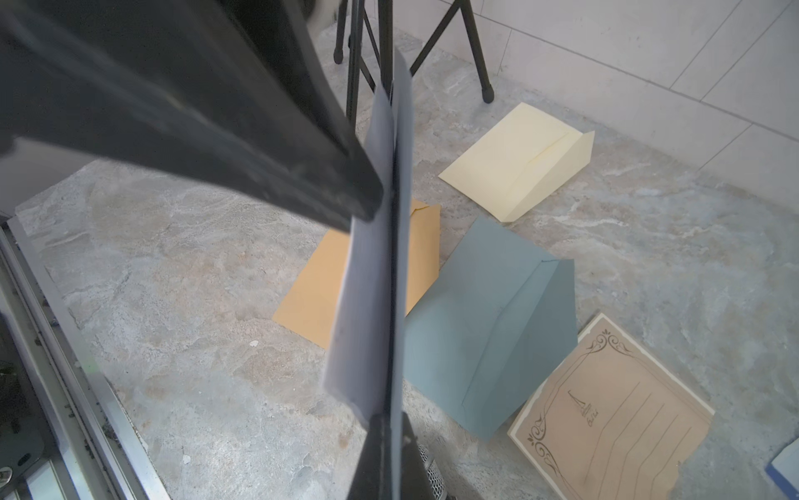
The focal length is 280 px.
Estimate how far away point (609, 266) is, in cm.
34.5
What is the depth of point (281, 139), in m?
0.06
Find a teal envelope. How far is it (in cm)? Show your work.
Location: (488, 329)
Edges: (436, 405), (547, 252)
Span in pixels = sqrt((547 - 436)**2 + (405 - 252)**2) = 189 px
Actual span ~ 22.3 cm
Depth = focal length * actual span / span in pixels = 280 * 22.3 / 189 = 33.0 cm
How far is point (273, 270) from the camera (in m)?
0.35
